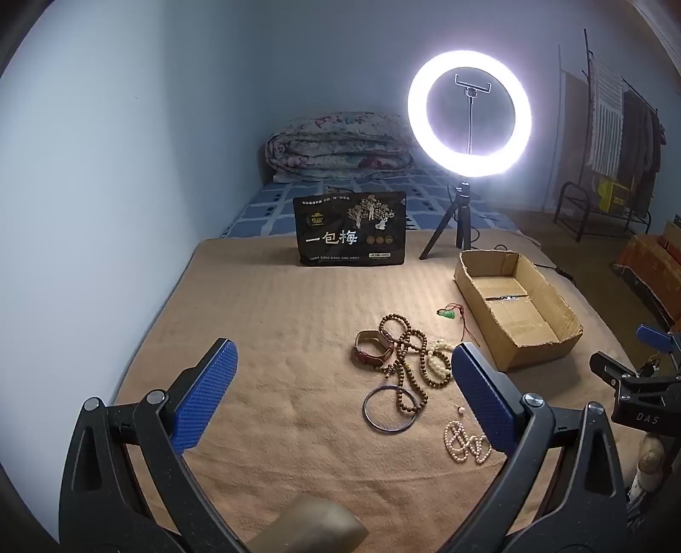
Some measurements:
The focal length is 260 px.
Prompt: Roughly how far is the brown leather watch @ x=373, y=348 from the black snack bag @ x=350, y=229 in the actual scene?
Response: ~272 mm

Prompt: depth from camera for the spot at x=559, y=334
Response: ~348 mm

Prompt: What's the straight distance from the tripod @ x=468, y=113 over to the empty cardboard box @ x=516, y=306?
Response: ~394 mm

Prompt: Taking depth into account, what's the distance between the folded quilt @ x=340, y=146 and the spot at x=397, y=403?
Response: ~1124 mm

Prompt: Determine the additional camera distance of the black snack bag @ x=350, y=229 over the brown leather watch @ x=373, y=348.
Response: ~173 mm

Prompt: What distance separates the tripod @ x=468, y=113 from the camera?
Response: ~402 mm

